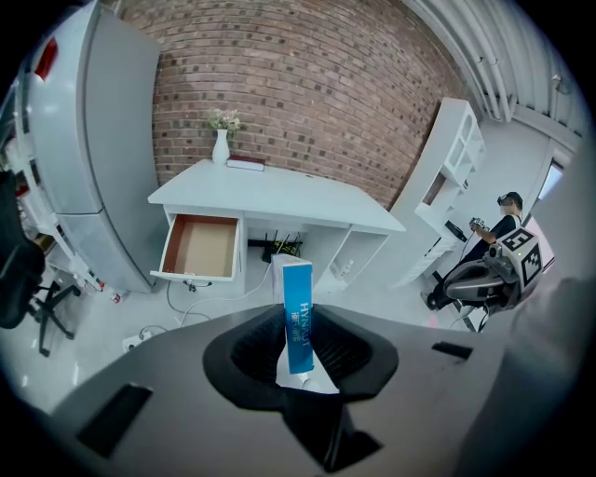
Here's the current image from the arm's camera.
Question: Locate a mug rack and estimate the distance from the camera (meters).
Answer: I can't find the mug rack in this picture.

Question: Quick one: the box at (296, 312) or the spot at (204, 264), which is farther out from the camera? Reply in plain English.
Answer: The spot at (204, 264) is the more distant one.

